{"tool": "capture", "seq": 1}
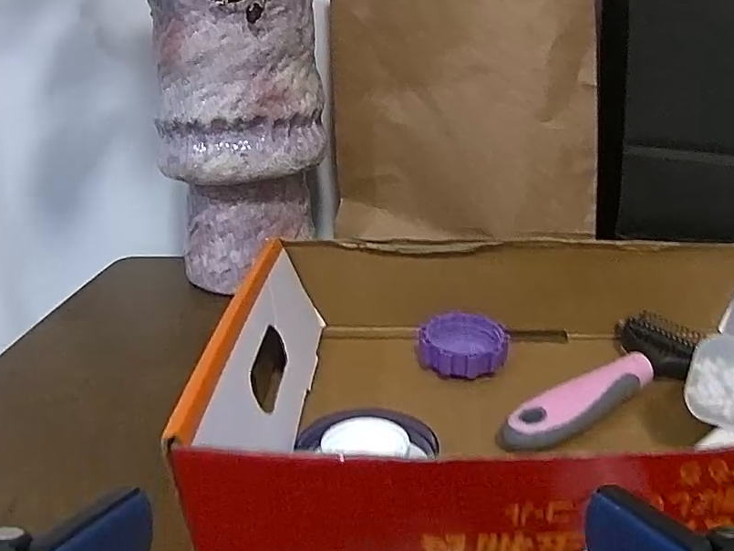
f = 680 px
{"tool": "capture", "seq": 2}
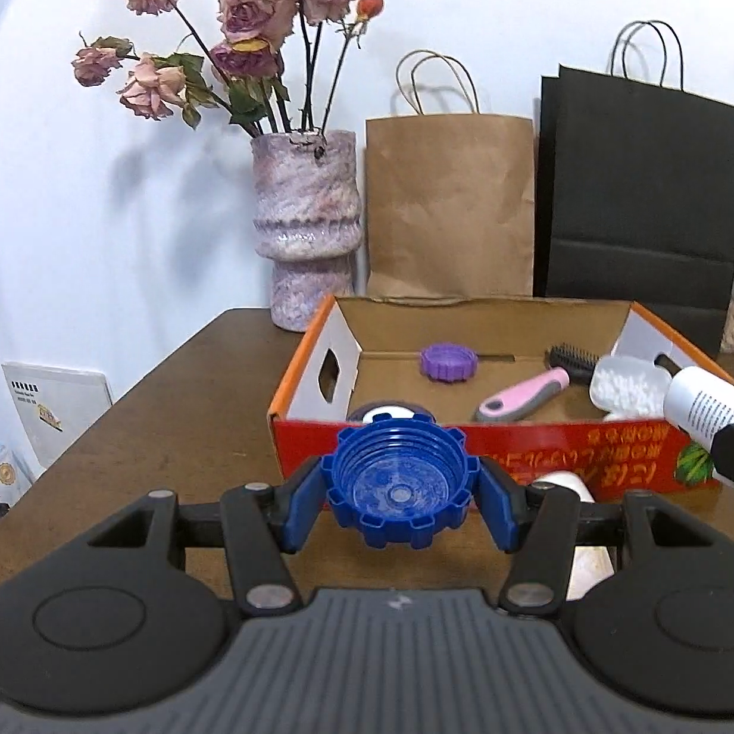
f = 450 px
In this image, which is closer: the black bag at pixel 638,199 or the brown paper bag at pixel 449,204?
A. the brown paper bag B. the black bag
B. the black bag
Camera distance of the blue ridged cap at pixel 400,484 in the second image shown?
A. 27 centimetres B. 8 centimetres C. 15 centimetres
C. 15 centimetres
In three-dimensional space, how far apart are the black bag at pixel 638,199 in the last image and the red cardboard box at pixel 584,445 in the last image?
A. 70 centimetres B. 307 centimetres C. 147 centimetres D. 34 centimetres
D. 34 centimetres
